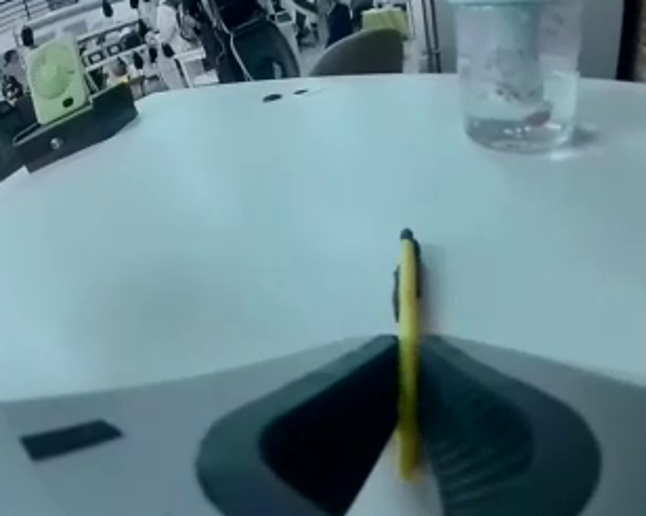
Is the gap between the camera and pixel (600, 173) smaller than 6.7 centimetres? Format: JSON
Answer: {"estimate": false}
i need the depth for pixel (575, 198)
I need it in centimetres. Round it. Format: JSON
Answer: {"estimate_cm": 14}
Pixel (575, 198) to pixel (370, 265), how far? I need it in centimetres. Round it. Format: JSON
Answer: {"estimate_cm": 12}
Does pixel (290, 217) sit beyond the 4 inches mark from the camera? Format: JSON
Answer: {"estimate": true}
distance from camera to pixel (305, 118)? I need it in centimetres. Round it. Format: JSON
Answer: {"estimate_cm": 34}
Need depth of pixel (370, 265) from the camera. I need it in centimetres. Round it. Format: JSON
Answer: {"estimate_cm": 16}
